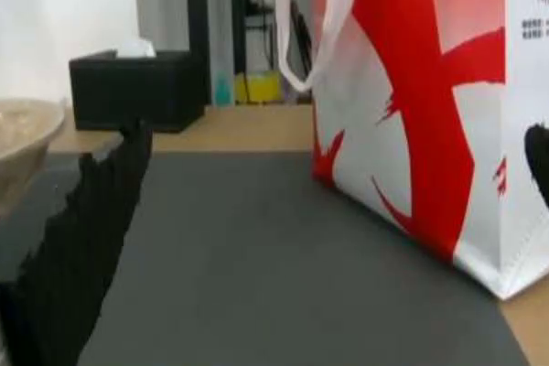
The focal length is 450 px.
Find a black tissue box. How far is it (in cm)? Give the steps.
Location: (160, 89)
Edge pixels: (72, 90), (204, 92)
Span in pixels = √((204 − 72)² + (92 − 90)²) = 132 px
Actual span ≈ 22.6 cm
Distance = focal length × actual span ÷ span in pixels = 450 × 22.6 ÷ 132 = 77.0 cm
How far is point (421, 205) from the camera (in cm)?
38.5
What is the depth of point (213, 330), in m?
0.343
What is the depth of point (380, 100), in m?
0.388
